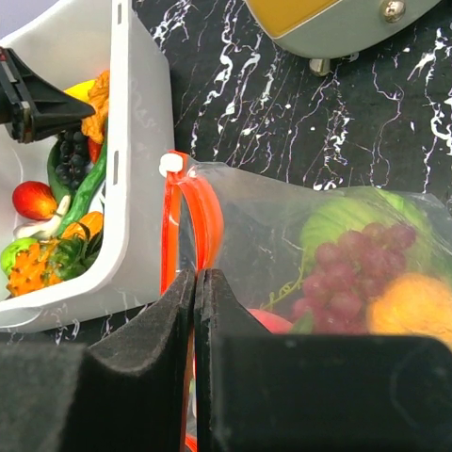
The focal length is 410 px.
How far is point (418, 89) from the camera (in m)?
0.408
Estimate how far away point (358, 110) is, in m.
0.433
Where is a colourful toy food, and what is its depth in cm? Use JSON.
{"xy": [35, 202], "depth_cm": 57.0}
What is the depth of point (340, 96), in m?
0.450
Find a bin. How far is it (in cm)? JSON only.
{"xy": [88, 37], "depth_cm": 57.2}
